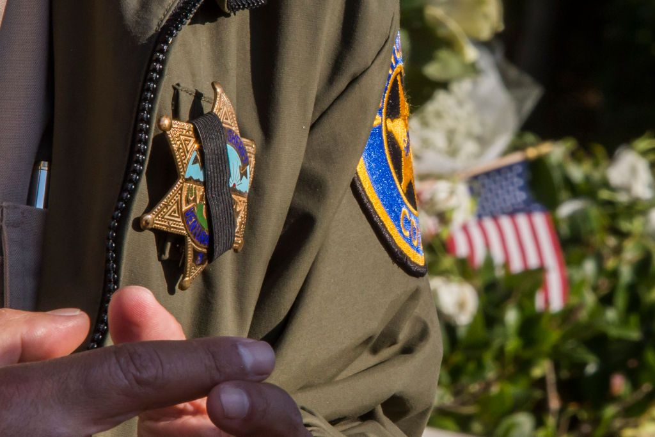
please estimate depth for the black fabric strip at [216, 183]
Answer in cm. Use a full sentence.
Seen from the camera, the black fabric strip at [216, 183] lies at a depth of 37.7 cm.
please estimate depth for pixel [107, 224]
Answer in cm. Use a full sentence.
Seen from the camera, pixel [107, 224] lies at a depth of 36.2 cm.
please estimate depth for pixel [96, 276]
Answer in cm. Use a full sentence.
Seen from the camera, pixel [96, 276] lies at a depth of 36.4 cm.
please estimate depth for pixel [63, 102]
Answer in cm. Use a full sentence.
Seen from the camera, pixel [63, 102] lies at a depth of 37.2 cm.
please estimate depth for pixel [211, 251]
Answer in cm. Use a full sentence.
Seen from the camera, pixel [211, 251] lies at a depth of 37.9 cm.
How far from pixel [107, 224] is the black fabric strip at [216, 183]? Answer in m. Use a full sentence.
The real-world distance between the black fabric strip at [216, 183] and pixel [107, 224] is approximately 0.038 m.
